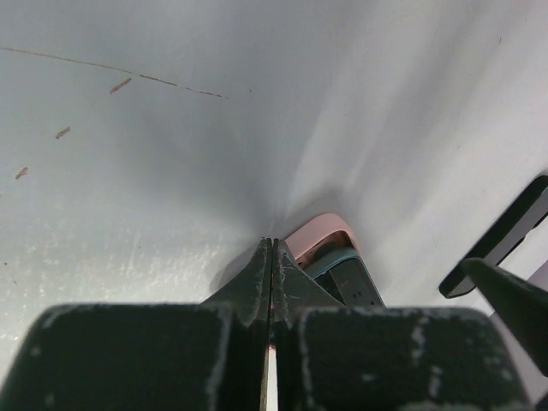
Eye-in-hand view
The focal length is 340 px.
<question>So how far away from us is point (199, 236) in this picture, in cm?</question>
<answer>Its depth is about 13.4 centimeters.</answer>
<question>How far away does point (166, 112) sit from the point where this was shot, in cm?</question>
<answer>9.6 centimeters, roughly.</answer>
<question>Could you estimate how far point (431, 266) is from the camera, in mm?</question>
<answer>Approximately 300 millimeters.</answer>
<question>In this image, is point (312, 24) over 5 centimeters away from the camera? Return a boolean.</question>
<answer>True</answer>
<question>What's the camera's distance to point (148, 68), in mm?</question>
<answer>87 millimeters or so.</answer>
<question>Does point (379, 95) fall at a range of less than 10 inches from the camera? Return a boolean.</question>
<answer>True</answer>
